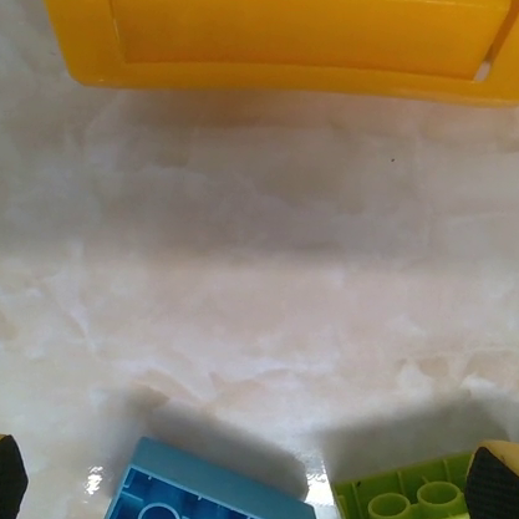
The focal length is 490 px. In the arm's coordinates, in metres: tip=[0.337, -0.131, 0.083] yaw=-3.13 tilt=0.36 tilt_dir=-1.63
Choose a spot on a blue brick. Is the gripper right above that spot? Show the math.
Blue brick: pixel (186, 517)
Spot straight below the gripper: (237, 365)
Error right in the image: about -0.017 m
Error up in the image: about -0.046 m
Image right, in the arm's axes = (cos(yaw), sin(yaw)) = (cos(-3.13), sin(-3.13)) = (-1.000, -0.012)
Image up, in the arm's axes = (-sin(yaw), cos(yaw)) = (0.012, -1.000)
Move = error right * image right + error up * image up = -0.017 * (-1.000, -0.012) + (-0.046) * (0.012, -1.000) = (0.016, 0.046) m
Goal = tip + move = (0.337, -0.131) + (0.016, 0.046) = (0.353, -0.085) m
Distance to move = sqrt(0.016^2 + 0.046^2) = 0.049 m
Lined up (within 0.02 m)? 0.049 >= 0.02, so no
